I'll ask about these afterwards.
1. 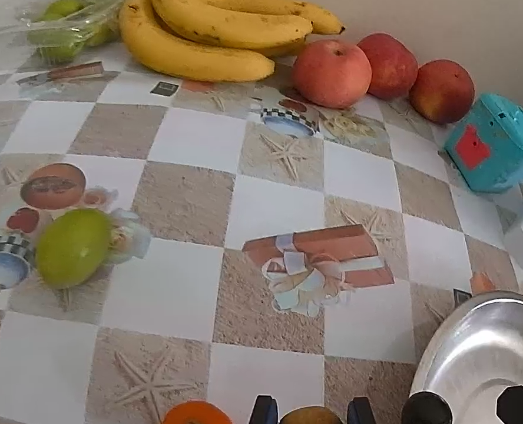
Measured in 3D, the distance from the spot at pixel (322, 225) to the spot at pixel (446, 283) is 107 mm.
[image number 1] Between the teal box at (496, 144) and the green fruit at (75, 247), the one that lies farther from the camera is the teal box.
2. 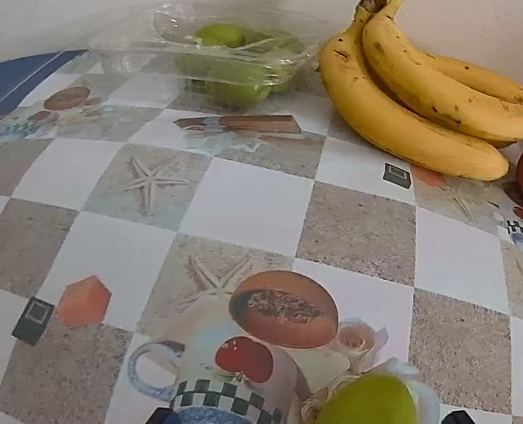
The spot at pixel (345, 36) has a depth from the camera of 259 mm.
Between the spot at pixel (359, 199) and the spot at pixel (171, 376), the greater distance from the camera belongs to the spot at pixel (359, 199).
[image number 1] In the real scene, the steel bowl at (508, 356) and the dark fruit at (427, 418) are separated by 143 mm, point to point.
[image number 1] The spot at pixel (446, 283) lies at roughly 247 mm from the camera.
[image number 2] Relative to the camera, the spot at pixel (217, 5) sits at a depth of 344 mm.
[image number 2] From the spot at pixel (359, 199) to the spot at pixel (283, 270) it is 72 mm.
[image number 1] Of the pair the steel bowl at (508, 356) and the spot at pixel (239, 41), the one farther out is the spot at pixel (239, 41).
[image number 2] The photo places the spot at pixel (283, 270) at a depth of 183 mm.
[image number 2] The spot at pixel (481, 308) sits 173 mm from the camera.
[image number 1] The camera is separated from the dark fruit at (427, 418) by 137 mm.
